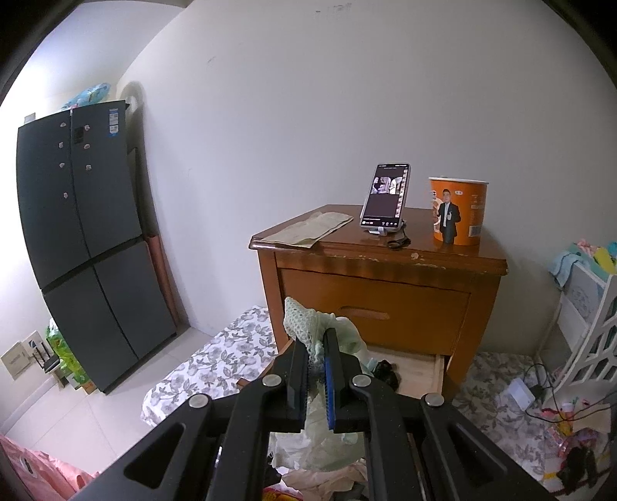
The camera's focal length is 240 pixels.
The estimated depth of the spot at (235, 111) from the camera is 778 mm.
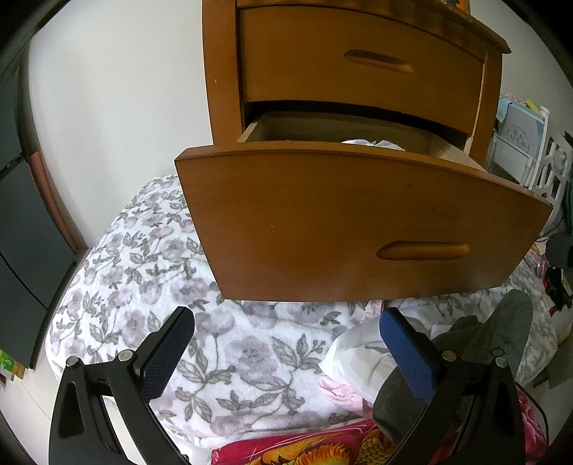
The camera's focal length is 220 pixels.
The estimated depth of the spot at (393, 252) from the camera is 161 mm.
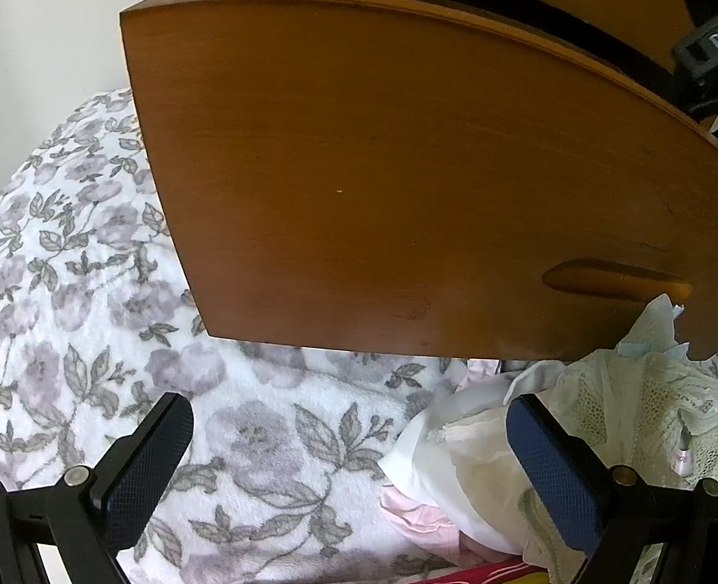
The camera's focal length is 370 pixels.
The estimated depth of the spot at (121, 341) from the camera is 286 mm.
